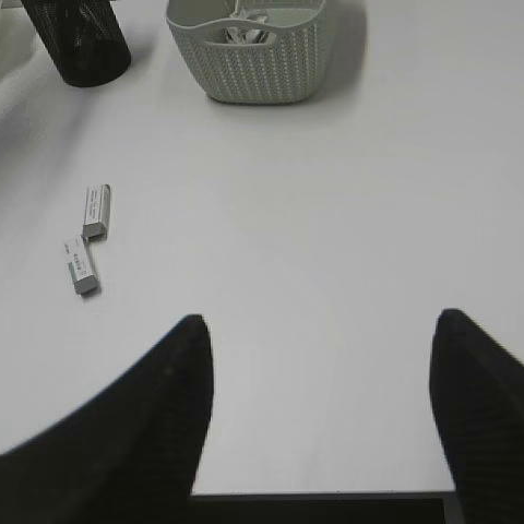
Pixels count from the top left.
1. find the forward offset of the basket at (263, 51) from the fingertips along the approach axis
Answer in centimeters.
Approx. 39.9 cm.
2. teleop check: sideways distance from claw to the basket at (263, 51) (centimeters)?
About 4.5 cm left.
